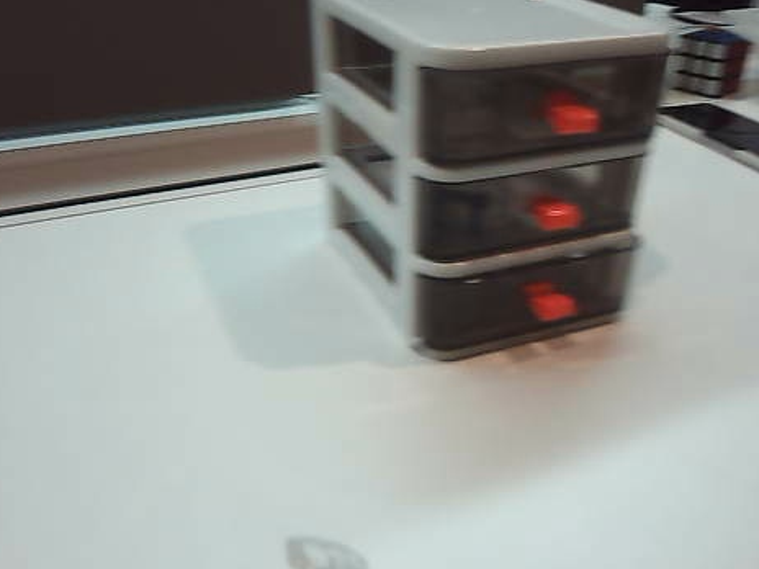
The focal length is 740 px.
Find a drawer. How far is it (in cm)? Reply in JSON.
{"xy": [493, 116], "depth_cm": 32.8}
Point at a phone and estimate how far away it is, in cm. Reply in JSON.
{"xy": [743, 134], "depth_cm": 69.4}
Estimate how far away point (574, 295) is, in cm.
40.3
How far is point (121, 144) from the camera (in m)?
0.655
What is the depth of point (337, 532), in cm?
28.9
